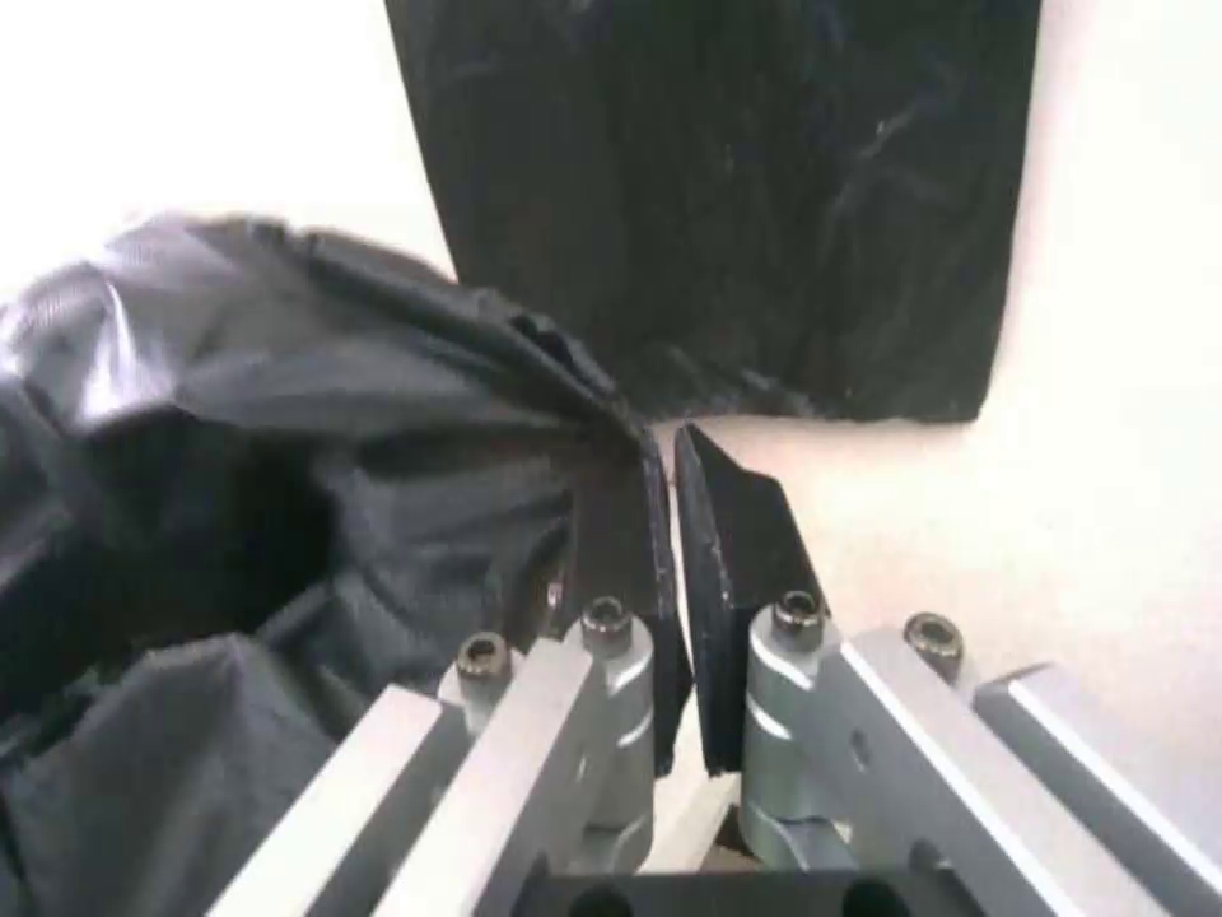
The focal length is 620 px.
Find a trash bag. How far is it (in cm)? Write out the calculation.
Position in the image: (758, 195)
Edge pixels: (439, 210), (1015, 210)
Size in pixels = 1015 - 439 = 576 px
True size: about 30.2 cm
Depth = focal length * true size / size in pixels = 620 * 30.2 / 576 = 32.5 cm
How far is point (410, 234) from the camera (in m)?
0.395
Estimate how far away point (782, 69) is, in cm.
28.6
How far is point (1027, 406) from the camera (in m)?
0.329
